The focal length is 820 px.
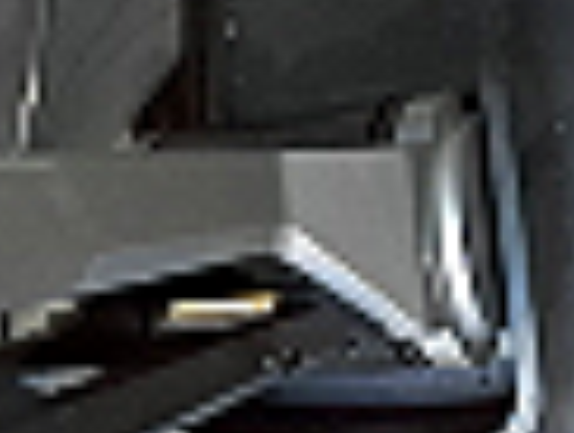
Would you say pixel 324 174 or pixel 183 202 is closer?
pixel 183 202

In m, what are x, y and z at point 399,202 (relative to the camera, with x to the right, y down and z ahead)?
(0.043, -0.005, 0.309)

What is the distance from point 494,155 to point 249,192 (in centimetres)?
16.0

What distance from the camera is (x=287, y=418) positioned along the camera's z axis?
484 mm

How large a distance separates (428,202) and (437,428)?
0.154 metres

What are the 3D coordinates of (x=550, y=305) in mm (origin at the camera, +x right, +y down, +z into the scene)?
(128, 43, 389)

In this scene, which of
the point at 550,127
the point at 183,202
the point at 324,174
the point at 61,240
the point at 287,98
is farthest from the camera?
the point at 287,98

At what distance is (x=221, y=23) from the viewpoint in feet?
1.704

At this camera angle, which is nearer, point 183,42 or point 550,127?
point 550,127

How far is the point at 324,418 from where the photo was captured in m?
0.474

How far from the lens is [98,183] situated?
0.193m

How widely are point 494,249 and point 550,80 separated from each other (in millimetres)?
98

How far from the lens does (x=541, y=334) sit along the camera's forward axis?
38.9 cm

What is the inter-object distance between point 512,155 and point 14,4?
0.367 metres

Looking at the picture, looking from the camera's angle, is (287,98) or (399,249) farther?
(287,98)

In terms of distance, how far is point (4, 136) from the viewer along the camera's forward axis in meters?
0.568

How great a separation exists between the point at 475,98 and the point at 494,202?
5.1cm

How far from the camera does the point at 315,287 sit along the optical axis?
292 mm

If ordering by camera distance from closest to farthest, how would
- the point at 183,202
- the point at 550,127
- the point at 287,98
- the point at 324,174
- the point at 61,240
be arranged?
the point at 61,240, the point at 183,202, the point at 324,174, the point at 550,127, the point at 287,98

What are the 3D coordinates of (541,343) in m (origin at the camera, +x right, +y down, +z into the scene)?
(0.123, 0.061, 0.389)

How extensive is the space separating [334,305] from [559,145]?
0.538 ft

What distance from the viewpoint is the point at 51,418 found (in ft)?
0.616

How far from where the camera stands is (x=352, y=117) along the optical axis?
37.1 cm
